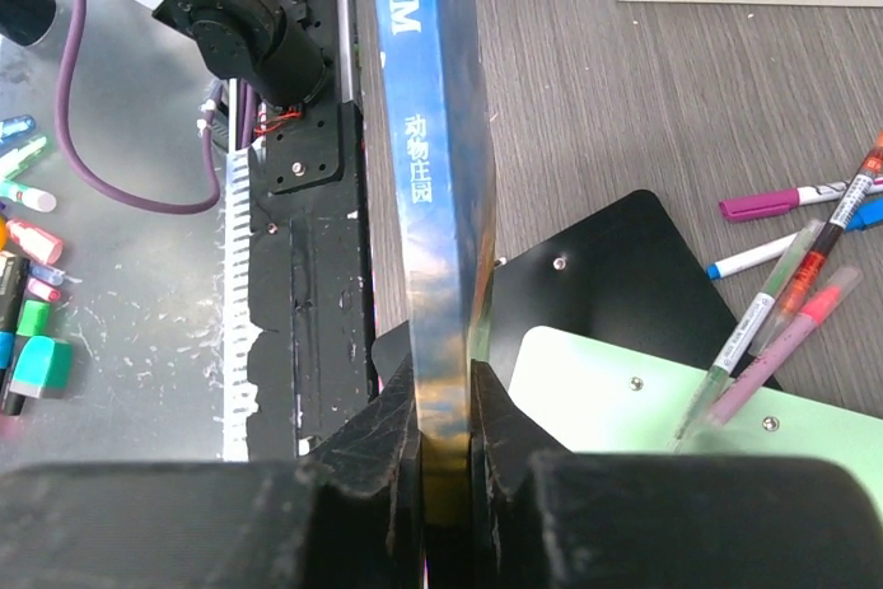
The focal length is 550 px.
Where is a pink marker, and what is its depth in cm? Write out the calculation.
Location: (818, 308)
Edges: (710, 423), (856, 268)
Size in the image = √((856 − 710)² + (423 − 268)²) = 213 px
Actual size ≈ 11.8 cm
Distance = focal length × actual size ÷ size in the image = 550 × 11.8 ÷ 213 = 30.5 cm
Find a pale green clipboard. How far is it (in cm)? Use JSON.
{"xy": [578, 374], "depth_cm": 33.4}
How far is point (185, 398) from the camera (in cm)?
44.2
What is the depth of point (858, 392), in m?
0.293
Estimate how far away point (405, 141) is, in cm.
7.7
